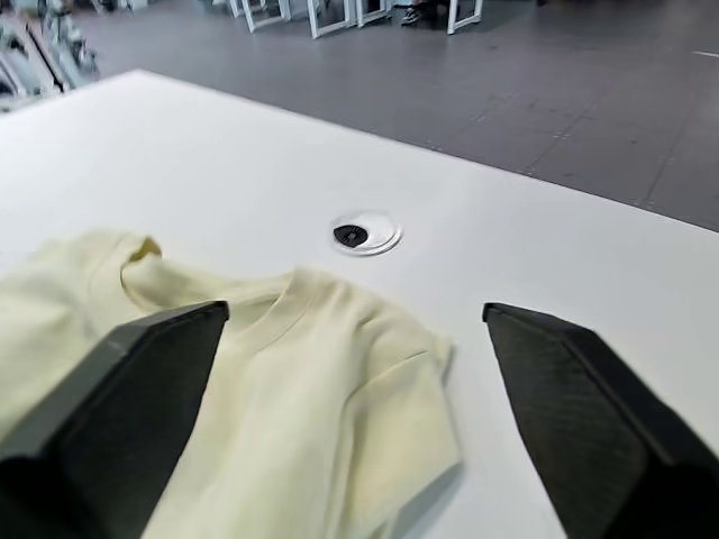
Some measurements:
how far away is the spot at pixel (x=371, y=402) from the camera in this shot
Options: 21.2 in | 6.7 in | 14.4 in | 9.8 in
6.7 in
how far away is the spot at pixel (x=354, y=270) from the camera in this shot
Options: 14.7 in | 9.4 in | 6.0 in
9.4 in
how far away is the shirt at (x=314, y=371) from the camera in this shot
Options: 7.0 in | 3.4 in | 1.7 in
7.0 in
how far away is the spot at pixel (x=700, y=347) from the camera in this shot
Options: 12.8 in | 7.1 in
7.1 in
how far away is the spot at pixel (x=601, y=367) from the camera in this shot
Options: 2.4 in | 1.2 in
2.4 in
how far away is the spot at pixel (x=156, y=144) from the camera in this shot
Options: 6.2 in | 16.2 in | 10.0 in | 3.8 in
16.2 in
